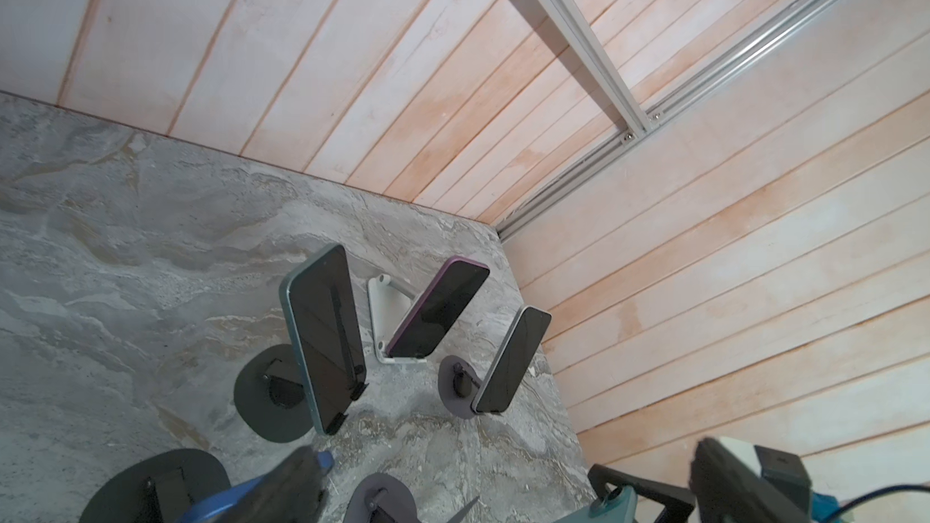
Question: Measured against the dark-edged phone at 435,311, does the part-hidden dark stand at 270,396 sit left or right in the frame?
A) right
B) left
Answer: B

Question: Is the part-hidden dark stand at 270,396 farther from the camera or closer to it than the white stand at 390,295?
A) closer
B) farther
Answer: A

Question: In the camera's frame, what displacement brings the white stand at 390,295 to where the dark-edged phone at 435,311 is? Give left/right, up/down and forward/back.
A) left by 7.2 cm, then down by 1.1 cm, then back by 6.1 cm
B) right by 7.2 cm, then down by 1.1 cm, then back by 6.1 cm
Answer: B

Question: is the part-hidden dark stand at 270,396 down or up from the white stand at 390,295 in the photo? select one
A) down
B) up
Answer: A

